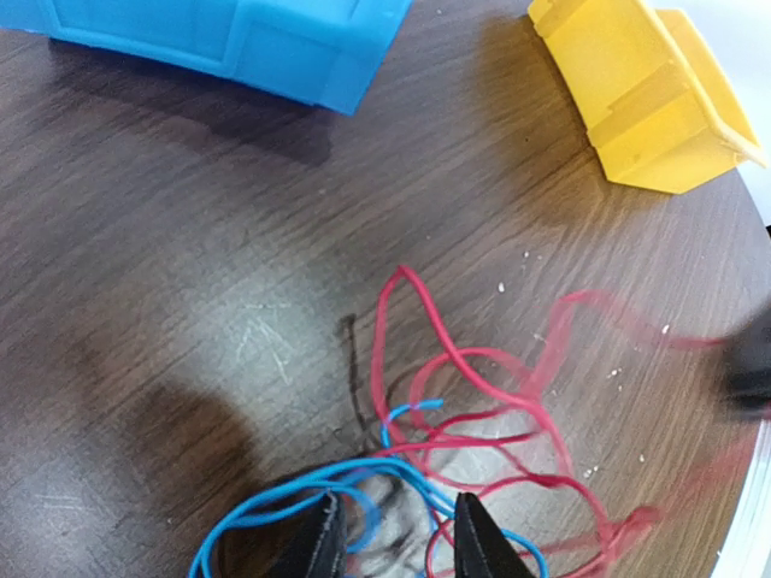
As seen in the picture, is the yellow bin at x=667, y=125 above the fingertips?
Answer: Yes.
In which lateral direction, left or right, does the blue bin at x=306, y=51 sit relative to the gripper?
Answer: Confirmed: left.
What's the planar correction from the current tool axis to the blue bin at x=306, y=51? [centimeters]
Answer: In the end effector's frame, pointing the fingers straight at the blue bin at x=306, y=51 calls for a shift of 2.6 centimeters left and 10.9 centimeters up.
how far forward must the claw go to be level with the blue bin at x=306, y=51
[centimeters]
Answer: Looks like 5.0 centimeters.
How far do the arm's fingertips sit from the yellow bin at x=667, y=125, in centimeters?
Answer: The fingertips are 20.3 centimeters from the yellow bin at x=667, y=125.
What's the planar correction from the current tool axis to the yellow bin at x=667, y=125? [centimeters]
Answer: To center the yellow bin at x=667, y=125 on the tool axis, the gripper moves 13.2 centimeters right and 10.1 centimeters up.
